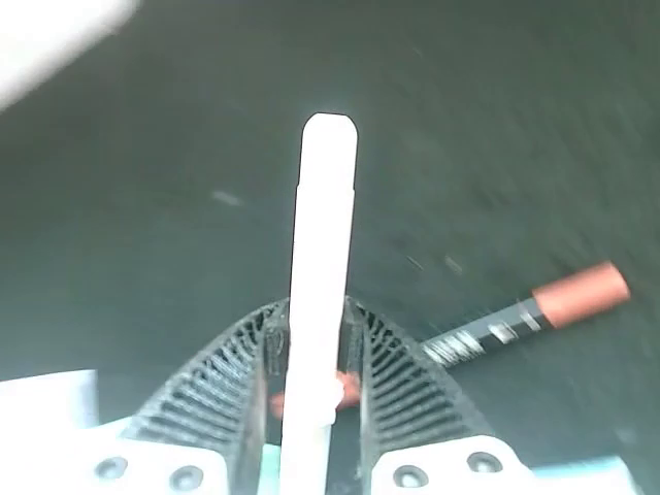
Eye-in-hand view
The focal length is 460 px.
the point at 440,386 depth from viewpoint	3.9 inches
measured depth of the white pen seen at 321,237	4.7 inches
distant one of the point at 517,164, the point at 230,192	the point at 230,192
